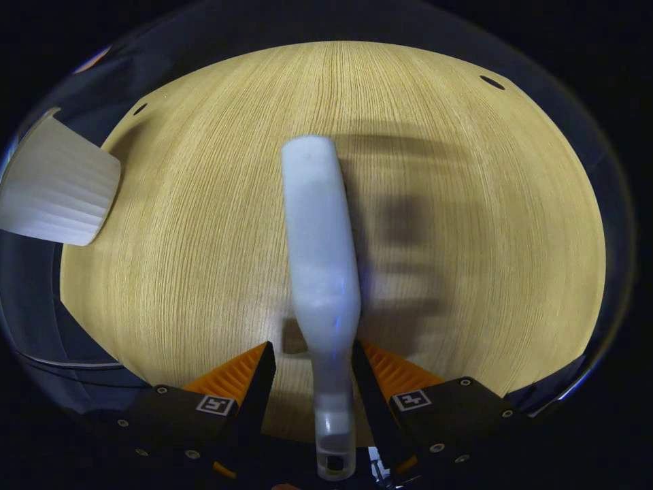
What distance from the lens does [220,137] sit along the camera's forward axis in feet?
0.631

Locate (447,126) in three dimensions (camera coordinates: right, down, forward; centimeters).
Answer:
(13.2, -14.1, 17.0)

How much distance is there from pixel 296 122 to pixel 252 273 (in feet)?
0.544

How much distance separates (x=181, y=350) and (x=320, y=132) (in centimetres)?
27.5

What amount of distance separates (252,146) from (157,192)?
134 mm

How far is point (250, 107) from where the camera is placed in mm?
196

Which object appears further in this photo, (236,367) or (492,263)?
(492,263)

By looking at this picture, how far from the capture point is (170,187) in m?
0.191

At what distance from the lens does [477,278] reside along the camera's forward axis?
13.9 cm

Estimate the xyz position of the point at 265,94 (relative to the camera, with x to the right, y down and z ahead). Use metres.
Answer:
(-0.068, -0.210, 0.198)

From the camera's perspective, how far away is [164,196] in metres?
0.190

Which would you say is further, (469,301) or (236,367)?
(469,301)

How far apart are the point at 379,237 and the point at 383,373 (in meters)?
0.104

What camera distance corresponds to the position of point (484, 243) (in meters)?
0.143

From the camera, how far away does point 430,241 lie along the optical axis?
0.494ft

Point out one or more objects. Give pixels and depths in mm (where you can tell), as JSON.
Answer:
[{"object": "small broom", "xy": [320, 252]}, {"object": "desktop", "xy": [209, 224], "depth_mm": 172}]

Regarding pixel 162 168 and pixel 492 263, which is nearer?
pixel 492 263

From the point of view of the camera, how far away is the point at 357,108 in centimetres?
18.2
